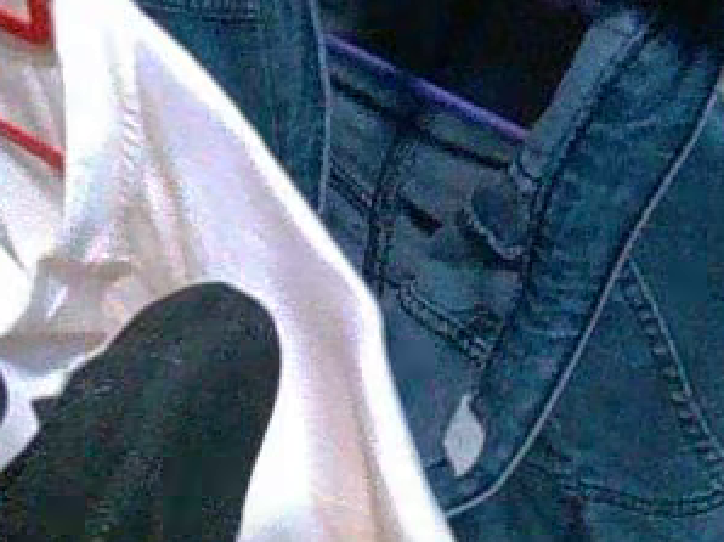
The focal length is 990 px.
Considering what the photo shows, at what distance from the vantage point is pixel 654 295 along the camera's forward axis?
12.52 inches

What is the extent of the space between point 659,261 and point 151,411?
26.1 cm

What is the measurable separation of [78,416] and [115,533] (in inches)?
0.54

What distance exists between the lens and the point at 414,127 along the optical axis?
34.5 cm

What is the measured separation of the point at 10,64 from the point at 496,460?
209 mm

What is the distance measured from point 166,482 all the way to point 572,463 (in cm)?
30.7

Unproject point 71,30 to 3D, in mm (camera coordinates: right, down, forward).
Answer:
(-75, -63, 264)

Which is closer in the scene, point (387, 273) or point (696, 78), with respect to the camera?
point (696, 78)

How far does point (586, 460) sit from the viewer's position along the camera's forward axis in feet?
1.179

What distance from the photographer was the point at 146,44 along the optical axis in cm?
26.1

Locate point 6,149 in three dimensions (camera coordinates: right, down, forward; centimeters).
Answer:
(-12.2, -4.2, 35.1)

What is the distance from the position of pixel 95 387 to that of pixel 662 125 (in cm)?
22.5

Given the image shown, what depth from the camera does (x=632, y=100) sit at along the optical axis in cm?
27.5

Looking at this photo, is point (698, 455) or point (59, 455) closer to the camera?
point (59, 455)

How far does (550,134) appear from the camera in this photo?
289 millimetres

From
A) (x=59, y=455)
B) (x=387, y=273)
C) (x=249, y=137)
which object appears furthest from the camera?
(x=387, y=273)

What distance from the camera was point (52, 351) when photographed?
379 mm

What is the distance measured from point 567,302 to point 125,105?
146mm

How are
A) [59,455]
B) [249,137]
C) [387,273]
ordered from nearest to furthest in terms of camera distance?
[59,455]
[249,137]
[387,273]

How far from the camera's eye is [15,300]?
367 mm

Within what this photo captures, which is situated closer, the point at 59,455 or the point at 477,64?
the point at 59,455

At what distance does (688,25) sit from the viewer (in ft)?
0.868

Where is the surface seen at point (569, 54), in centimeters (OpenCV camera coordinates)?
(6.4, -6.6, 29.6)
